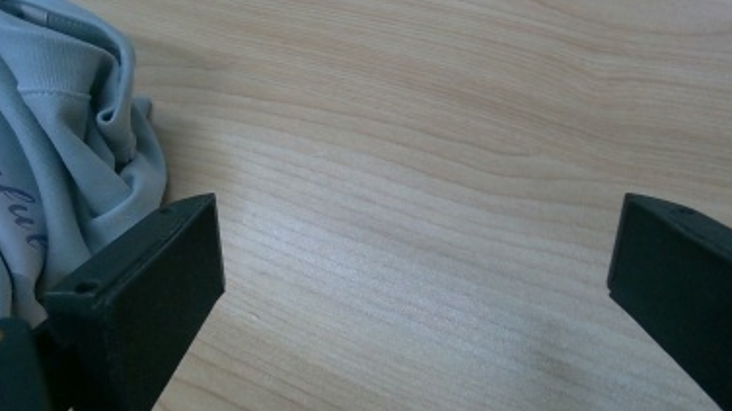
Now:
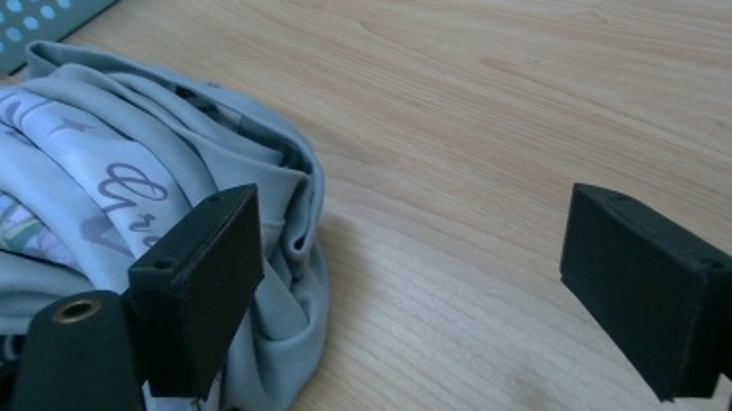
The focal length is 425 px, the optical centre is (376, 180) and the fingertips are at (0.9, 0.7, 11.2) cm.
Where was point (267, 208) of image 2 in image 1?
[63, 79]
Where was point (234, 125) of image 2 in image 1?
[42, 24]
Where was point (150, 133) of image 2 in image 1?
out of view
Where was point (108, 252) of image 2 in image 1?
out of view
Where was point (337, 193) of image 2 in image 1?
[181, 99]
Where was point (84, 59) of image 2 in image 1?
out of view
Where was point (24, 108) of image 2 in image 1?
out of view
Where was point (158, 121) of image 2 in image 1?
out of view
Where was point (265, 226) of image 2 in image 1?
[63, 97]
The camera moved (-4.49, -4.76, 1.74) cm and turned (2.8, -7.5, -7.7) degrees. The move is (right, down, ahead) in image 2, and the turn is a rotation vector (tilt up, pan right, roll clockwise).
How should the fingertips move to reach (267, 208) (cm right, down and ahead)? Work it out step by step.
In image 1: (63, 79)
Lens distortion: small
Corrected for the turn = (63, 79) rotated by (-2.8, 7.5, 7.7) degrees = (158, 74)
Parallax in y = 74 − 208 = -134 px
Pixels from centre = 74 − 180 = -106 px
Depth = (focal length × move down − pixels from centre × move ahead) ÷ parallax = (425 × (-4.76) − (-106) × 1.74) ÷ (-134) = (-2023 − (-184.44)) ÷ (-134) = -1838.56 ÷ (-134) = 13.7 cm
Right of the camera = (x − centre x) × depth ÷ focal length = (267 − 376) × 13.7 ÷ 425 = -3.5 cm
Down from the camera = (y − centre y) × depth ÷ focal length = (208 − 180) × 13.7 ÷ 425 = 0.9 cm
Offset = (right, down, depth) − fingertips = (-3.5, 0.9, 13.7) − (0.9, 0.7, 11.2) = (-4.4, 0.2, 2.5) cm
Between the fingers? no
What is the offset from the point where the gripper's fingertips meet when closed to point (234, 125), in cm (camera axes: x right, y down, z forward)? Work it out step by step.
In image 1: (42, 24)
Lens distortion: small
Corrected for the turn = (42, 24) rotated by (-2.8, 7.5, 7.7) degrees = (148, 24)
Parallax in y = 24 − 125 = -101 px
Pixels from centre = 24 − 180 = -156 px
Depth = (focal length × move down − pixels from centre × move ahead) ÷ parallax = (425 × (-4.76) − (-156) × 1.74) ÷ (-101) = (-2023 − (-271.44)) ÷ (-101) = -1751.56 ÷ (-101) = 17.3 cm
Right of the camera = (x − centre x) × depth ÷ focal length = (234 − 376) × 17.3 ÷ 425 = -5.8 cm
Down from the camera = (y − centre y) × depth ÷ focal length = (125 − 180) × 17.3 ÷ 425 = -2.2 cm
Offset = (right, down, depth) − fingertips = (-5.8, -2.2, 17.3) − (0.9, 0.7, 11.2) = (-6.7, -2.9, 6.1) cm
Between the fingers? no
